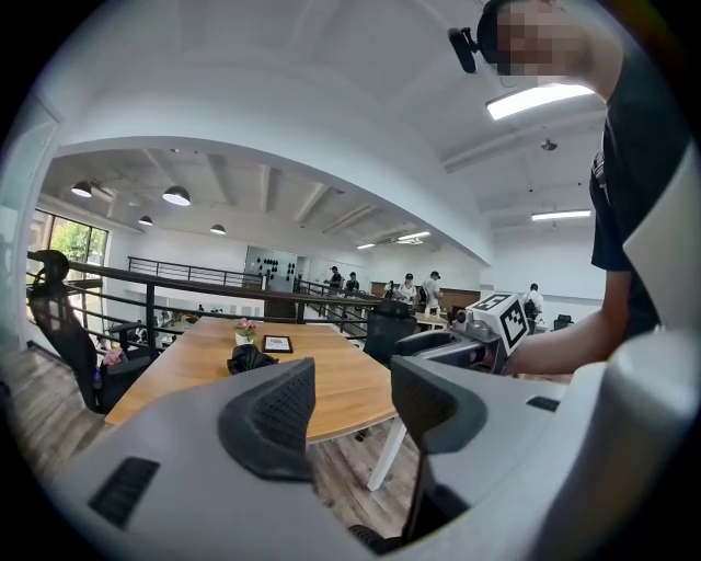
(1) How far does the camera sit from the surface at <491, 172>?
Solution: 2.19 m
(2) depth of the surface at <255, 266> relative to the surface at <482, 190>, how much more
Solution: 2.78 m
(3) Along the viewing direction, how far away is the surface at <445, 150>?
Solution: 2.17 m
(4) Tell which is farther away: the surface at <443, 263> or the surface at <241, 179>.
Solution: the surface at <443, 263>
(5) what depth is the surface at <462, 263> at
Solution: 4.45 m
